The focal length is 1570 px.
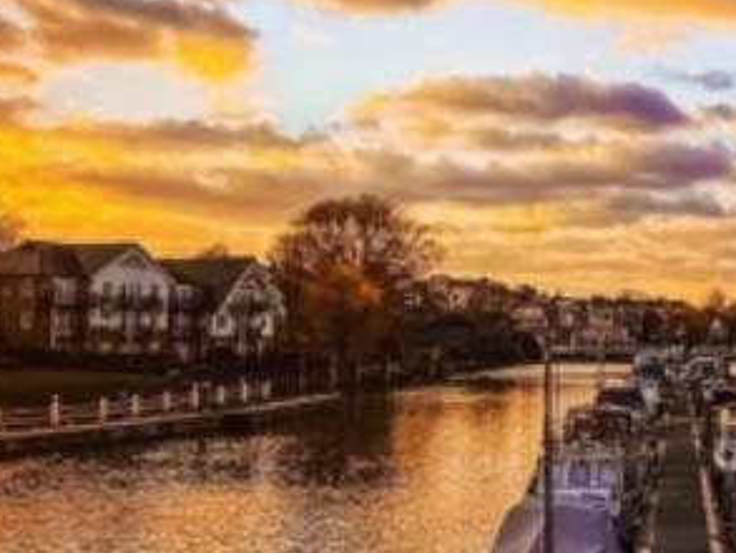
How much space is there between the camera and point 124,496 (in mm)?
71150

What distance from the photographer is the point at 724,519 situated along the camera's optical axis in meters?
55.2

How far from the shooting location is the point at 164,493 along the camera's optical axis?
7197cm

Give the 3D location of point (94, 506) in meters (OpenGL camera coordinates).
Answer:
(-10.83, -9.21, -67.86)

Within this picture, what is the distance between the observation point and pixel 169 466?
275 feet

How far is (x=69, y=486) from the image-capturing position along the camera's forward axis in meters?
75.1

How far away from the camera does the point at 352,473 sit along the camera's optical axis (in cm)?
7894

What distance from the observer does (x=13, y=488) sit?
7413 cm

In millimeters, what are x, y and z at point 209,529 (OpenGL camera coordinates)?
(-5595, -9219, -60873)

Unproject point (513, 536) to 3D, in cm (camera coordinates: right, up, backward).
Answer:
(340, -594, -3656)

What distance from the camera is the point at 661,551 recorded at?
4693cm

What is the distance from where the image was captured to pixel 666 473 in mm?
68798
